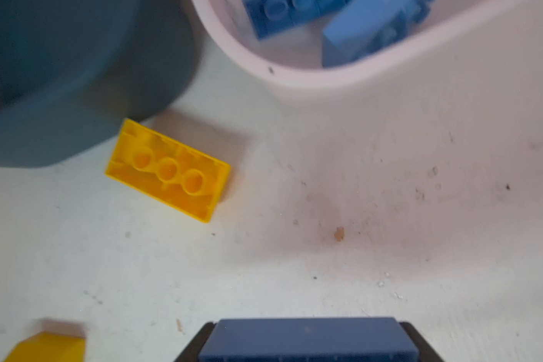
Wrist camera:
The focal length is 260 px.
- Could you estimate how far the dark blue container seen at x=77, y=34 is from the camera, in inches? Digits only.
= 7
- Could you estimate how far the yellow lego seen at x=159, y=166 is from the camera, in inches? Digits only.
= 5
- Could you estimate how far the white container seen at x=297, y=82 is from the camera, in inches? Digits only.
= 4
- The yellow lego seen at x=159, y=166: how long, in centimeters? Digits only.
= 6
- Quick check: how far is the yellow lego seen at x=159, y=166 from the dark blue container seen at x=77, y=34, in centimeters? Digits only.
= 11
